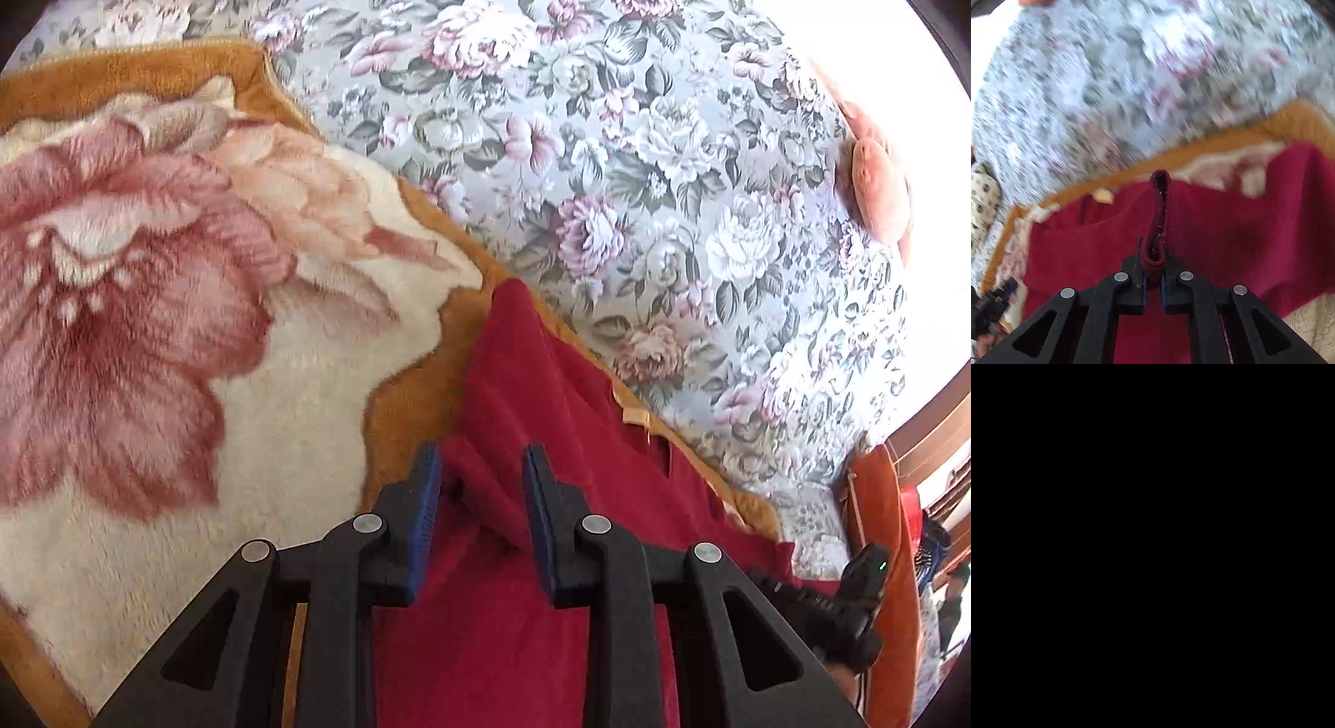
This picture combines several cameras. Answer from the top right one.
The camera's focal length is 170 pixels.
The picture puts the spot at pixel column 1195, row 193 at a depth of 8 inches.
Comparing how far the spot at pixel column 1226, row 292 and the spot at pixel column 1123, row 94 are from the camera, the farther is the spot at pixel column 1123, row 94.
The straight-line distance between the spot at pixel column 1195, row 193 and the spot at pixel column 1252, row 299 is 6 inches.
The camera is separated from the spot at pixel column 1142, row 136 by 12 inches.
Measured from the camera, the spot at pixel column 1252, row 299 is 2 inches away.
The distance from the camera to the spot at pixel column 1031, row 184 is 19 inches.
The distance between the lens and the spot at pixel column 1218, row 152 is 10 inches.
